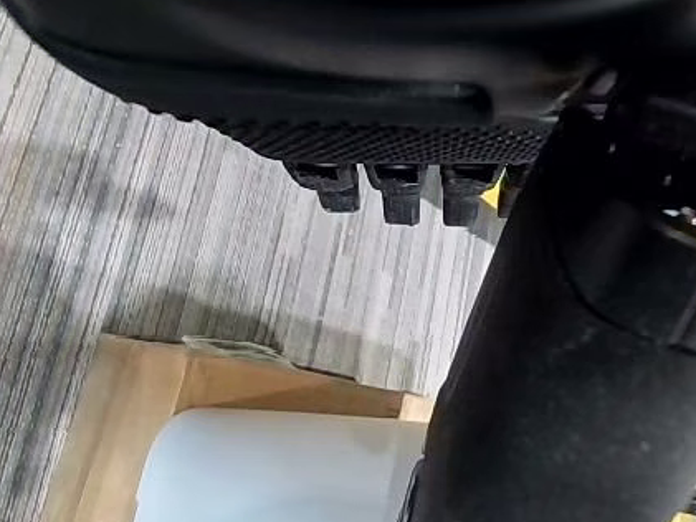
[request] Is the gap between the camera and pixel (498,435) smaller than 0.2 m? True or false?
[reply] true
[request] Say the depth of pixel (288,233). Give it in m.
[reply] around 0.793 m
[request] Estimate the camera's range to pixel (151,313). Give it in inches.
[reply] around 26.4 in
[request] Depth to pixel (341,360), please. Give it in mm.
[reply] around 864 mm
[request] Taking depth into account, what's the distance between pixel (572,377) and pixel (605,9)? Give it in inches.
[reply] around 1.7 in
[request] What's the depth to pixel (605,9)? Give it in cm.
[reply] around 4.5 cm
